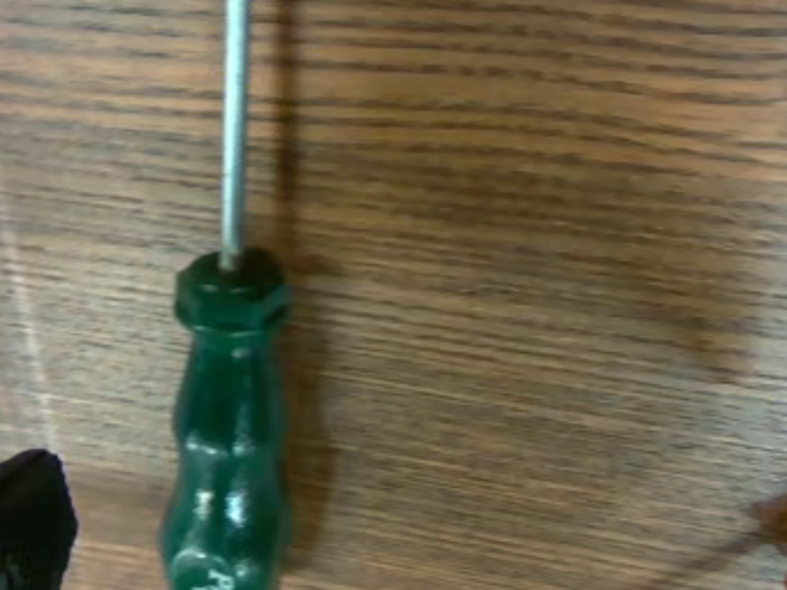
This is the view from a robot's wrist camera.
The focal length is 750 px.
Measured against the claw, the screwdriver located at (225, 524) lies left.
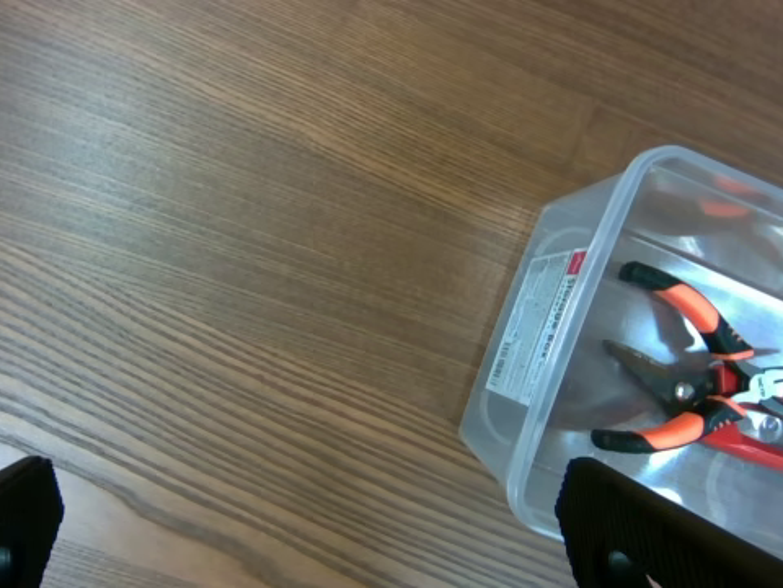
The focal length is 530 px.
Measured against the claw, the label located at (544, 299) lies right.
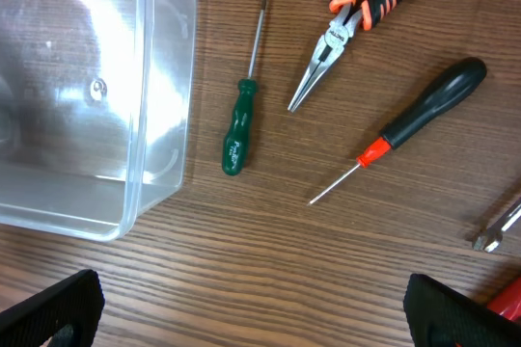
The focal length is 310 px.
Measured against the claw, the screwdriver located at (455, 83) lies right.
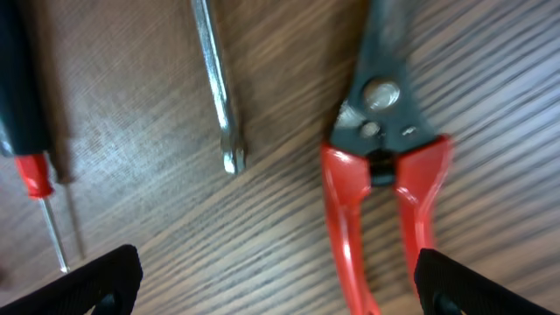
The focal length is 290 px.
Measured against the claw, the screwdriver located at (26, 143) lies left.
